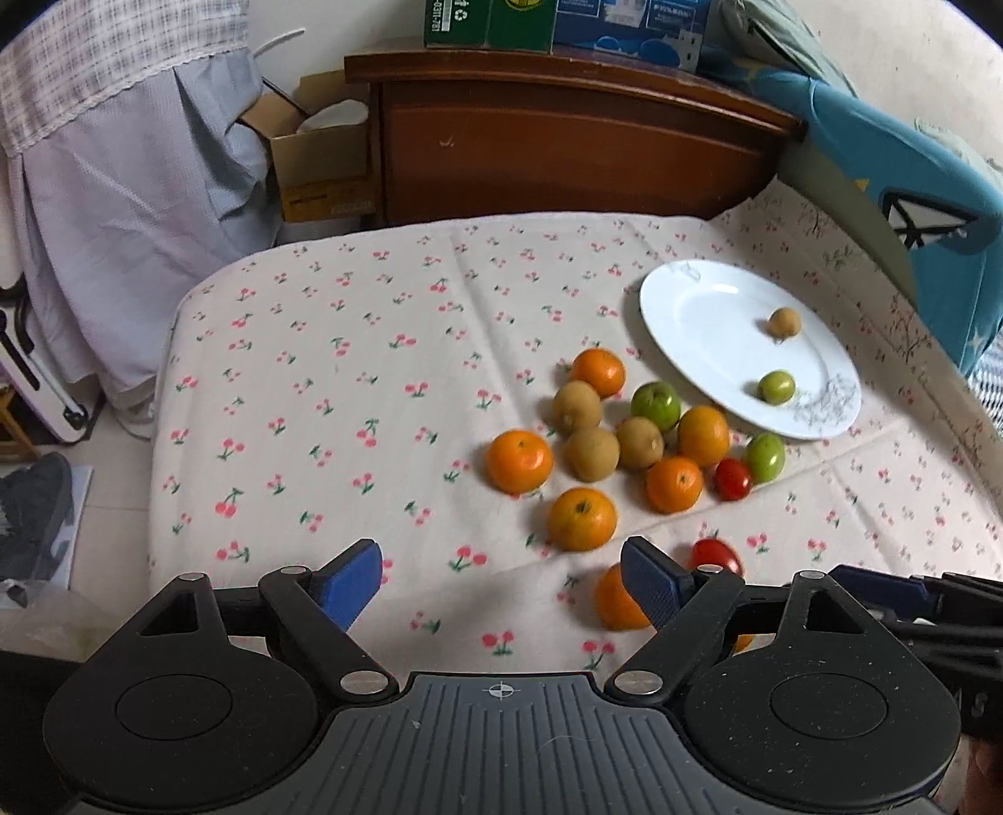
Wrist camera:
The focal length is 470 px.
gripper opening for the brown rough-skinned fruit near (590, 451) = 3 centimetres
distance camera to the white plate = 35 centimetres
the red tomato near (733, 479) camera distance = 24 centimetres
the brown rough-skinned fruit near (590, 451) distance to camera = 24 centimetres
